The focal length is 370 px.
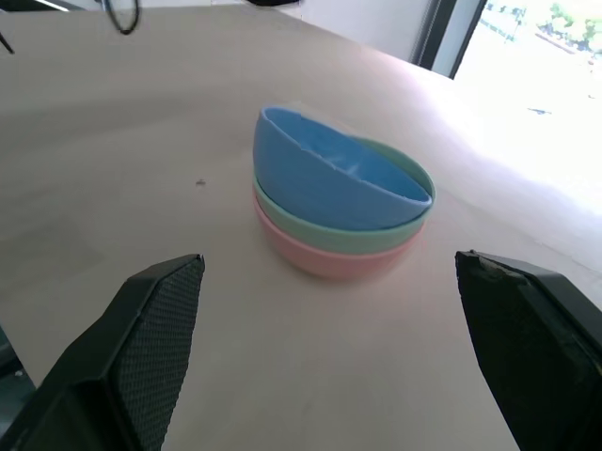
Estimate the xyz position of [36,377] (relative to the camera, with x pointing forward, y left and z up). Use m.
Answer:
(0.199, 0.141, -0.083)

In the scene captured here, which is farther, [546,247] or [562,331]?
[546,247]

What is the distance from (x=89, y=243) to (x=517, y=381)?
281mm

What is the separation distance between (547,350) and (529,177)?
501 mm

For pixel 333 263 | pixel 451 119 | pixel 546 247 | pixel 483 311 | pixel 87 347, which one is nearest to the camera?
pixel 87 347

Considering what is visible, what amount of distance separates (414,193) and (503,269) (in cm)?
22.7

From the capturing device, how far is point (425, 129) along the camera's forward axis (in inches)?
21.42

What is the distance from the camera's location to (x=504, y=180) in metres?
0.460

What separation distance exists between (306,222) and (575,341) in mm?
197

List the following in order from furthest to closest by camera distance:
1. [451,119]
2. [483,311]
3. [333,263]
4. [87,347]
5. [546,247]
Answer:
[451,119], [546,247], [333,263], [483,311], [87,347]

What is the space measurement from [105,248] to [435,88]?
2.197 feet

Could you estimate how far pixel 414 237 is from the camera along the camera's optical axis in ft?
0.905

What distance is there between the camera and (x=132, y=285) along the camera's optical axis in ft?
0.246

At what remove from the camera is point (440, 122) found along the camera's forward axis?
578 millimetres

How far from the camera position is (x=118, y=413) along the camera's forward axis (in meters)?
0.059

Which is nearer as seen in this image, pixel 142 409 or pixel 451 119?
pixel 142 409

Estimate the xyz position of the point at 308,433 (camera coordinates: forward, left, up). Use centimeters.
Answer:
(19.8, -0.7, -11.3)

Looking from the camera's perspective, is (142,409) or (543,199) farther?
(543,199)

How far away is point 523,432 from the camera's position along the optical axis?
69 mm

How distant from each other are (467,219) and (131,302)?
375 mm

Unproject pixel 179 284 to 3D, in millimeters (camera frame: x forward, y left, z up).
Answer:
(83, 26, -13)

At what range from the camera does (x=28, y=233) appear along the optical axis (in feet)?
0.889

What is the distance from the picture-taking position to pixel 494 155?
20.27 inches
